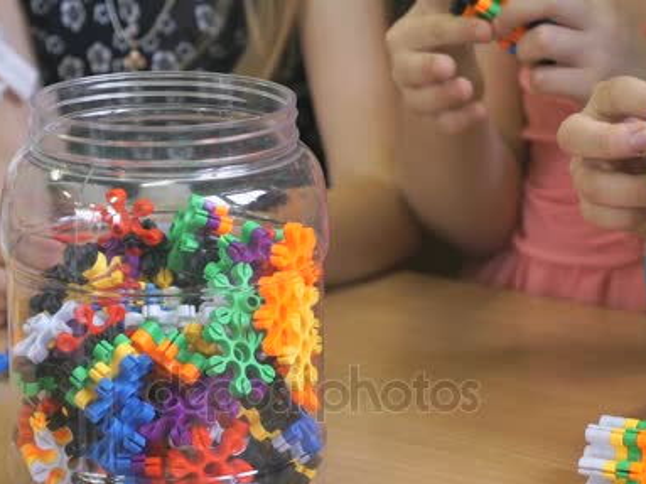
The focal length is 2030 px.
- Give me the depth of the point at (115, 344).
- I'd say 0.699 metres.
- Along the viewing direction, how far away is the orange toy piece at (304, 354)?
- Roughly 0.727 metres from the viewpoint.
- The colorful plastic toy piece at (189, 412): more than 0.4 metres from the lens or not? Return a boolean.
- true
- Please verify whether the lens is less than 0.31 metres from the blue toy piece at (120, 415). Return a boolean.
- false
- what depth is the green toy piece at (186, 233) at
- 0.715 metres from the camera.
- What's the depth to the clear plastic jar at (164, 302)?
- 0.710 metres.
